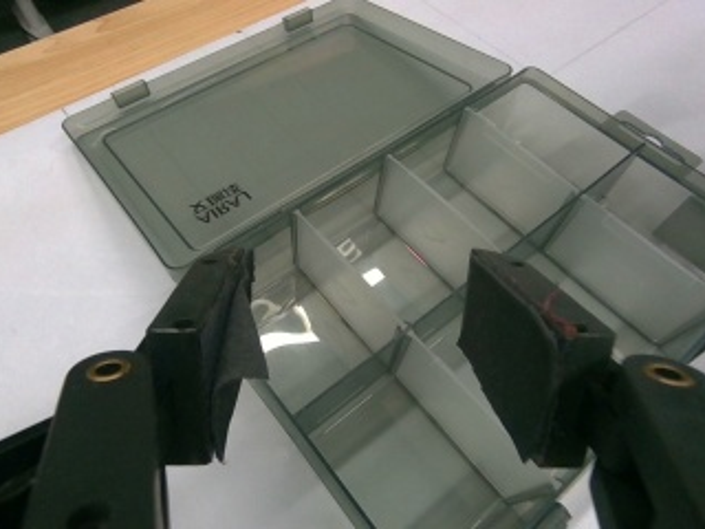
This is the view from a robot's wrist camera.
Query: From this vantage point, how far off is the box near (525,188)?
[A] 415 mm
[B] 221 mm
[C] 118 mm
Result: B
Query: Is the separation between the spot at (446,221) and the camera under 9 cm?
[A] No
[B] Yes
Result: A
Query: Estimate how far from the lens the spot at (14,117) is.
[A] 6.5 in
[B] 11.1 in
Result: B
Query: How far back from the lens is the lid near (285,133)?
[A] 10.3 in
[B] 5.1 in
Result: A
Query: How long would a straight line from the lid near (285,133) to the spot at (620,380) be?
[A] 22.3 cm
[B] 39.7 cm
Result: A
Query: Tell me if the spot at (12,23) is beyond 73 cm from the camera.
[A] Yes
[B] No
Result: A
